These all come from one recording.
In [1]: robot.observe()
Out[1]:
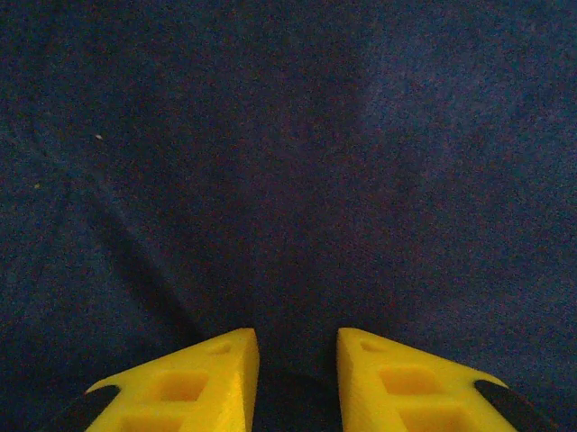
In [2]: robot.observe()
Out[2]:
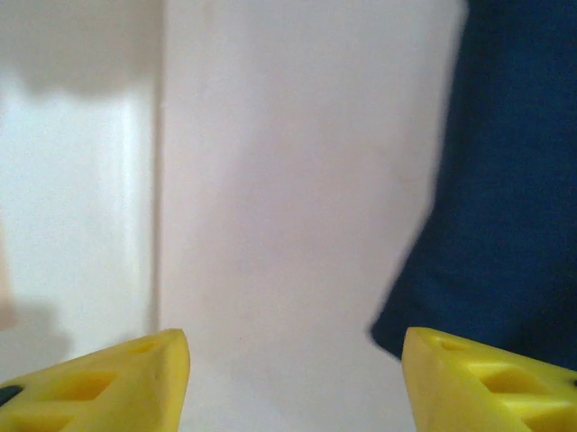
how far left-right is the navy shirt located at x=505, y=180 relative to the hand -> For the navy shirt located at x=505, y=180: 82 mm right.
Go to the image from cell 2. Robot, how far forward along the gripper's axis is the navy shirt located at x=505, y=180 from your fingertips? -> 61 mm along the approach axis.
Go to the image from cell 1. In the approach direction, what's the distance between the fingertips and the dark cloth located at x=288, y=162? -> 9 mm in the pointing direction.
